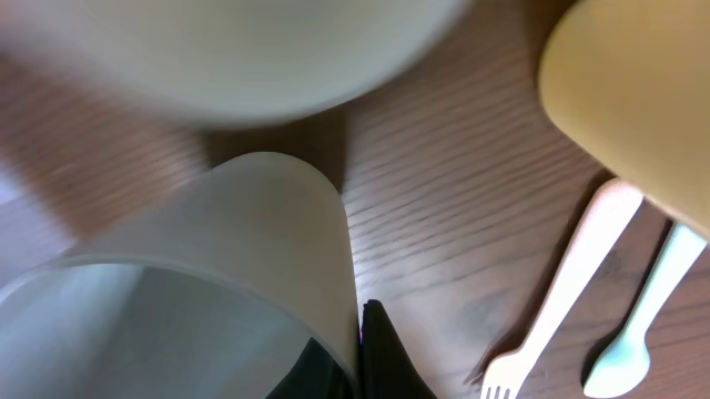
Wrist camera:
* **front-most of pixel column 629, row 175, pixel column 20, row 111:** pixel column 629, row 175
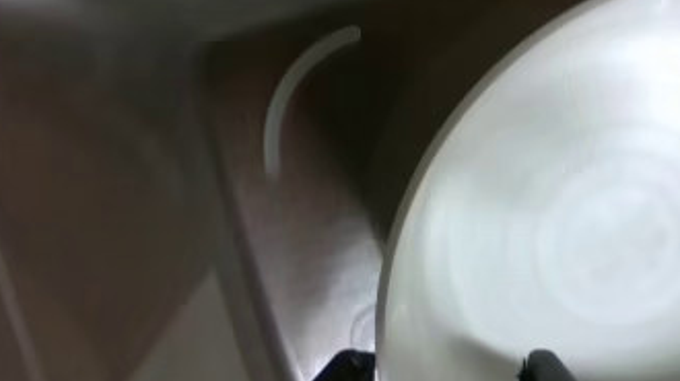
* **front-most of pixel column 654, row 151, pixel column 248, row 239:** pixel column 654, row 151
